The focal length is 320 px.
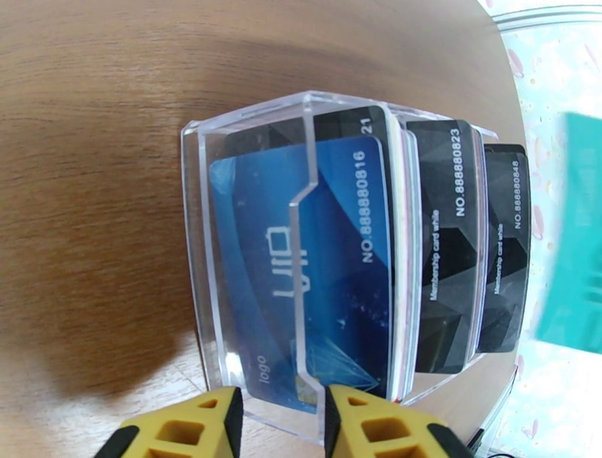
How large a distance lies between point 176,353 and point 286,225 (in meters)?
0.062

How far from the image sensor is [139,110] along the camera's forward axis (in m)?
0.089

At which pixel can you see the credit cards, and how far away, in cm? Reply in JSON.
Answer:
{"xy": [443, 248], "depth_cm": 8.2}

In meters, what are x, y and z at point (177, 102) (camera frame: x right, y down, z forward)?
(-0.038, -0.046, 0.096)

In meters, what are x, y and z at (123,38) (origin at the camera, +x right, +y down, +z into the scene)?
(-0.058, -0.070, 0.082)

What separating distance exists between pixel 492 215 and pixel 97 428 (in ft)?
0.546

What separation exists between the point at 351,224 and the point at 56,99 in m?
0.099

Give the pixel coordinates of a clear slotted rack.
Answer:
[197, 248]

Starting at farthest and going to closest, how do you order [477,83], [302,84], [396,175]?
1. [477,83]
2. [302,84]
3. [396,175]

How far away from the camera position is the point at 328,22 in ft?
0.432

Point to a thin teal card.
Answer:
(580, 226)

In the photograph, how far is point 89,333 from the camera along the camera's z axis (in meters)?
0.083

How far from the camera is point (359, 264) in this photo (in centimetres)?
7.2

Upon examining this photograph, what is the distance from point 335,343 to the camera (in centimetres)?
7.8

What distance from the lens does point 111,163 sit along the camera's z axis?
0.086 metres

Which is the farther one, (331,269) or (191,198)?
(191,198)

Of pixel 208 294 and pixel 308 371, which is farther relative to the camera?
pixel 208 294

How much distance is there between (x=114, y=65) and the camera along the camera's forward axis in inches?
3.24

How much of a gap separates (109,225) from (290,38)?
107 millimetres

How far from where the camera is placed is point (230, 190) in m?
0.088
